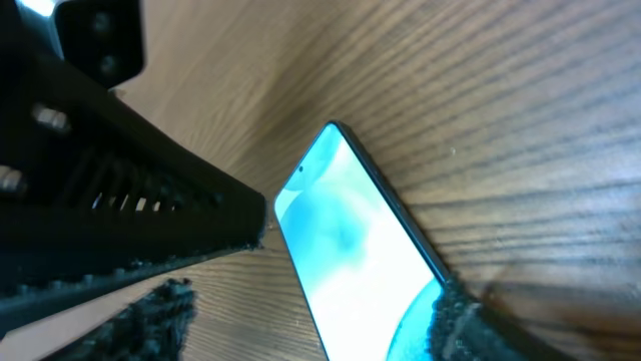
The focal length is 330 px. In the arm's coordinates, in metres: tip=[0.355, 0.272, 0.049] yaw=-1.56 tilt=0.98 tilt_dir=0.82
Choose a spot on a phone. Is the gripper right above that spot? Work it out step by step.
Phone: pixel (368, 265)
Going straight down, the gripper lands at: (412, 283)
Gap right in the image ≈ -0.023 m
Gap up in the image ≈ 0.005 m
Image right, in the arm's axes = (cos(yaw), sin(yaw)) = (cos(-1.56), sin(-1.56)) = (0.011, -1.000)
Image up, in the arm's axes = (-sin(yaw), cos(yaw)) = (1.000, 0.011)
Move = gap right × image right + gap up × image up = -0.023 × (0.011, -1.000) + 0.005 × (1.000, 0.011) = (0.005, 0.023) m
Target = tip + move = (0.355, 0.272) + (0.005, 0.023) = (0.360, 0.295) m
Length of the move = √(0.005² + 0.023²) = 0.024 m
Lined up (within 0.02 m)? 0.024 ≥ 0.02, so no
